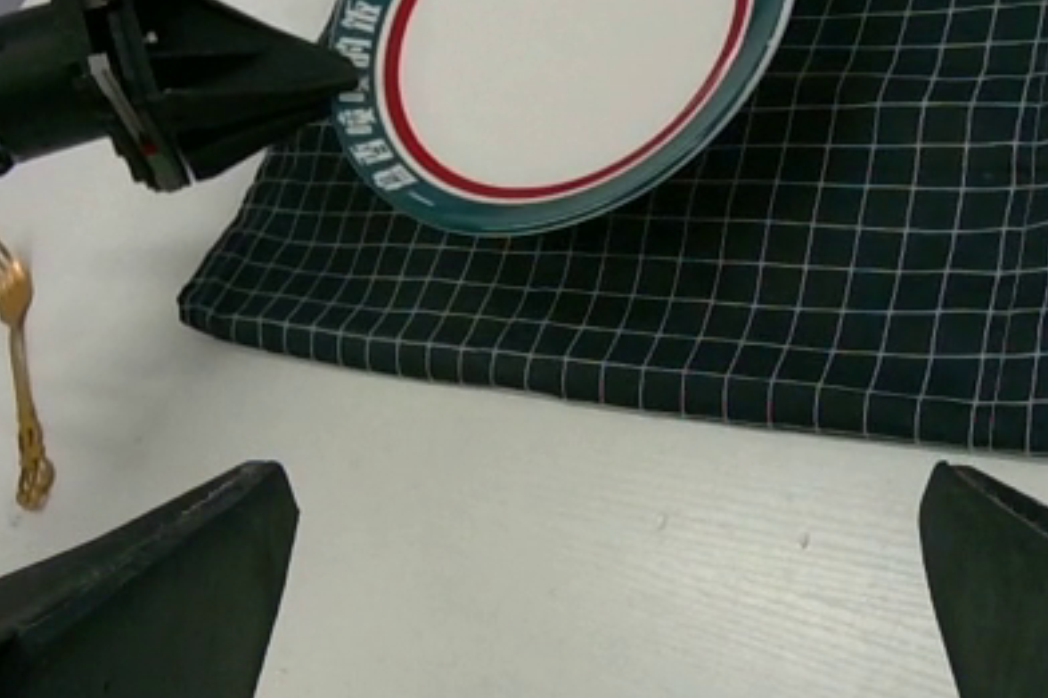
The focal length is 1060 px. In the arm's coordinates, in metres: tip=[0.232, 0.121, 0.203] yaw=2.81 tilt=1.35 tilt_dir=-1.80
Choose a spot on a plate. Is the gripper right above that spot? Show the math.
Plate: pixel (570, 17)
Where the gripper would land: (911, 686)
Offset right in the image ≈ -0.085 m
Offset up in the image ≈ 0.250 m
Image right, in the arm's axes = (cos(yaw), sin(yaw)) = (cos(2.81), sin(2.81)) = (-0.946, 0.326)
Image up, in the arm's axes = (-sin(yaw), cos(yaw)) = (-0.326, -0.946)
Move = offset right × image right + offset up × image up = -0.085 × (-0.946, 0.326) + 0.250 × (-0.326, -0.946) = (-0.001, -0.264) m
Goal = tip + move = (0.232, 0.121) + (-0.001, -0.264) = (0.231, -0.143) m
Distance to move = √((-0.001)² + (-0.264)²) = 0.264 m
Lined up (within 0.02 m)? 0.264 ≥ 0.02, so no
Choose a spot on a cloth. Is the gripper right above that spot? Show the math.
Cloth: pixel (931, 151)
Where the gripper would land: (911, 686)
Offset right in the image ≈ 0.033 m
Offset up in the image ≈ 0.184 m
Image right, in the arm's axes = (cos(yaw), sin(yaw)) = (cos(2.81), sin(2.81)) = (-0.946, 0.326)
Image up, in the arm's axes = (-sin(yaw), cos(yaw)) = (-0.326, -0.946)
Move = offset right × image right + offset up × image up = 0.033 × (-0.946, 0.326) + 0.184 × (-0.326, -0.946) = (-0.091, -0.163) m
Goal = tip + move = (0.232, 0.121) + (-0.091, -0.163) = (0.141, -0.042) m
Distance to move = √((-0.091)² + (-0.163)²) = 0.187 m
Lined up (within 0.02 m)? 0.187 ≥ 0.02, so no
